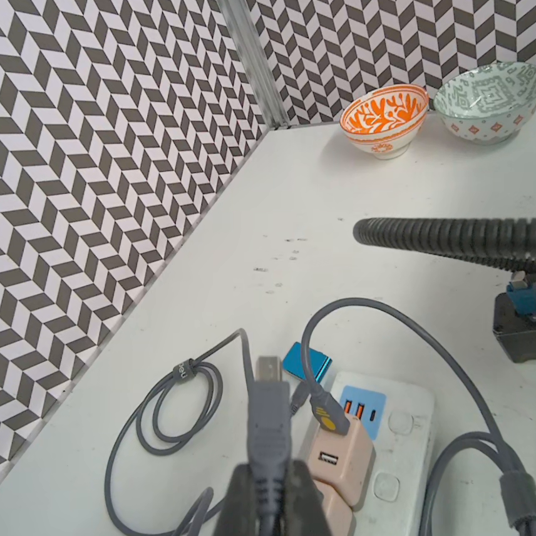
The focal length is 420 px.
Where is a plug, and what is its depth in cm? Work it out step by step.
Pixel: (340, 453)
Opposite edges: (309, 448), (371, 466)
Size in pixels = sqrt((371 - 309)**2 + (466 - 448)**2) = 65 px
Physical size ~ 4.4 cm
Distance = focal length * physical size / size in pixels = 420 * 4.4 / 65 = 28.4 cm
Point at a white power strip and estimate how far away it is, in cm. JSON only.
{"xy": [386, 518], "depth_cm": 27.4}
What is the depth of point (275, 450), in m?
0.091
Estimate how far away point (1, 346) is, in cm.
45.5
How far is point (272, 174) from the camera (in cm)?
64.5
